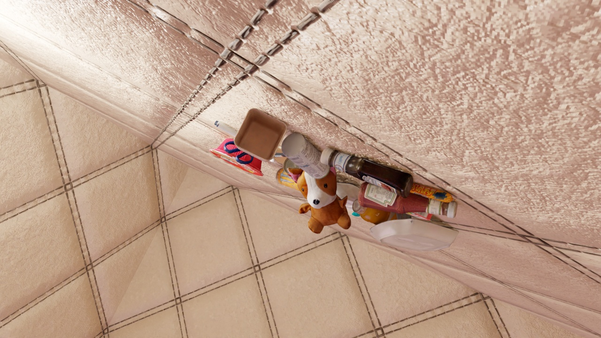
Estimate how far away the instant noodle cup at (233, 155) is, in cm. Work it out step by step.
Opposite edges: (213, 148), (261, 176)
Real size ≈ 18.2 cm
Apparent size = √((261 − 213)² + (176 − 148)²) = 56 px
Focal length ≈ 430 px
Distance = focal length × real size / apparent size = 430 × 18.2 / 56 = 139.8 cm
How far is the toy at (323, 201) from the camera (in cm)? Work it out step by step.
Opposite edges: (299, 168), (316, 233)
Real size ≈ 17.2 cm
Apparent size = √((316 − 299)² + (233 − 168)²) = 67 px
Distance = focal length × real size / apparent size = 430 × 17.2 / 67 = 110.4 cm
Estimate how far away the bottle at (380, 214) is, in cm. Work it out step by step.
Opposite edges: (353, 202), (410, 218)
Real size ≈ 16.1 cm
Apparent size = √((410 − 353)² + (218 − 202)²) = 59 px
Distance = focal length × real size / apparent size = 430 × 16.1 / 59 = 117.3 cm
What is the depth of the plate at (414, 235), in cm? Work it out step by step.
Opposite edges: (370, 228), (453, 241)
Real size ≈ 22.9 cm
Apparent size = √((453 − 370)² + (241 − 228)²) = 84 px
Distance = focal length × real size / apparent size = 430 × 22.9 / 84 = 117.2 cm
